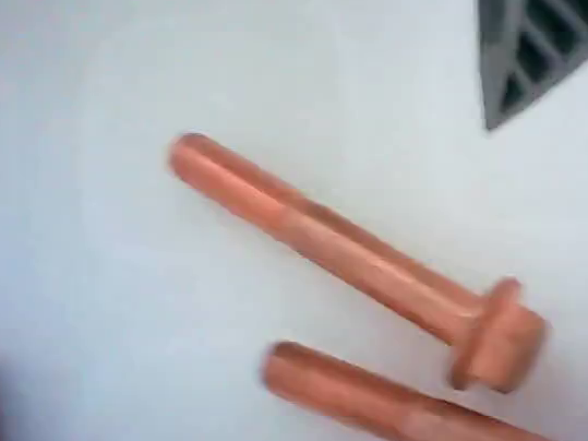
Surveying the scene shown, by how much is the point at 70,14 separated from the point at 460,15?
0.123 metres

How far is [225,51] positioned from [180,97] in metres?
0.022

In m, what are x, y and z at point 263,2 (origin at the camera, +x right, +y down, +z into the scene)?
(-0.010, -0.068, 0.155)

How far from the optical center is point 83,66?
0.540 ft

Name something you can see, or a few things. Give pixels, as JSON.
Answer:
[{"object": "loose copper-coloured flanged metal bolts", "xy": [347, 258]}]

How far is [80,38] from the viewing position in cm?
16.1

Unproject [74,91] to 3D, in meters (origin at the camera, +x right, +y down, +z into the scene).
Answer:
(-0.074, -0.043, 0.168)

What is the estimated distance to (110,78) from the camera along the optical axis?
0.545 ft

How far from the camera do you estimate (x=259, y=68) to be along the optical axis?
16.4cm

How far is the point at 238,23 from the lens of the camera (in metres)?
0.158

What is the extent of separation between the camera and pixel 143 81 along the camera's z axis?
6.55 inches

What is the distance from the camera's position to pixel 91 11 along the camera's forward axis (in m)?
0.158

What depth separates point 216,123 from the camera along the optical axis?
6.76 inches
